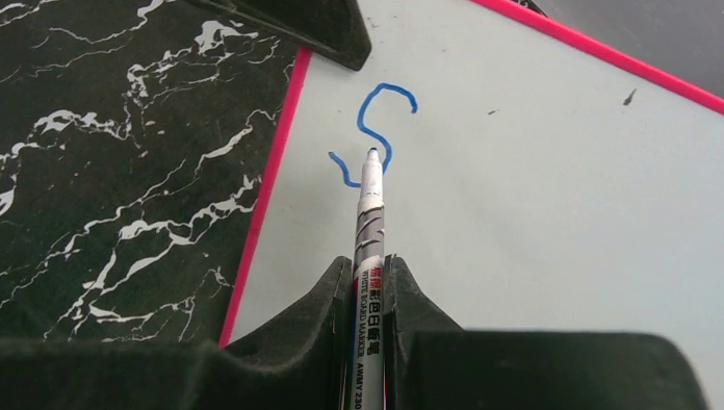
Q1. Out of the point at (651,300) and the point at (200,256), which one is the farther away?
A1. The point at (200,256).

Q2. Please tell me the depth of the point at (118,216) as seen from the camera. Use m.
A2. Roughly 0.360 m.

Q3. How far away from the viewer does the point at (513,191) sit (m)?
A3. Roughly 0.230 m.

